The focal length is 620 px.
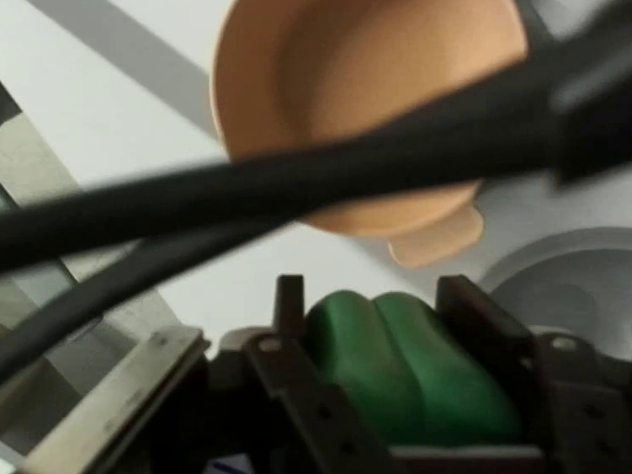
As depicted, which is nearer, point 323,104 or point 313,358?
point 313,358

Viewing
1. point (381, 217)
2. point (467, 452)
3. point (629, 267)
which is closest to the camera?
point (467, 452)

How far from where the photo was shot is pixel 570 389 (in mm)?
104

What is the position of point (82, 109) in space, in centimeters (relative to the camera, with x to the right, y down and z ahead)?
(-12.9, -7.0, 33.3)

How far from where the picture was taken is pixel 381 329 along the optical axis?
0.140 meters

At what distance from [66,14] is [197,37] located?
71 mm

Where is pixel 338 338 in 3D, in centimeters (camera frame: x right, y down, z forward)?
(0.5, 2.2, 13.5)

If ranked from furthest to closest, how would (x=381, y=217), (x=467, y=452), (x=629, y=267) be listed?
(x=629, y=267), (x=381, y=217), (x=467, y=452)

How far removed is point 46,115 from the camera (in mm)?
336

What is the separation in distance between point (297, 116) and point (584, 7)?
0.456 ft

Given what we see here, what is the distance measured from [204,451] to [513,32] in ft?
0.699

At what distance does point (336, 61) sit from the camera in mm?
297

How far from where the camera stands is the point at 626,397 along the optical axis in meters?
0.119

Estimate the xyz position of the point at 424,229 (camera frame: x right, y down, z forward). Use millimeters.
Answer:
(50, -3, 290)

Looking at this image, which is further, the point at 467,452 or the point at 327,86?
the point at 327,86

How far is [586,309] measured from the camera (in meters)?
0.346

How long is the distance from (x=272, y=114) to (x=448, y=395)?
8.05 inches

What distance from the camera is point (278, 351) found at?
121 millimetres

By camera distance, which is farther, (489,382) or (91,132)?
(91,132)

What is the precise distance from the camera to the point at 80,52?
1.059 feet

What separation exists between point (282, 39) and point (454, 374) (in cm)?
20.6

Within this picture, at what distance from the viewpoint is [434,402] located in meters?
0.120

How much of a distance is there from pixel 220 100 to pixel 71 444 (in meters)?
0.207
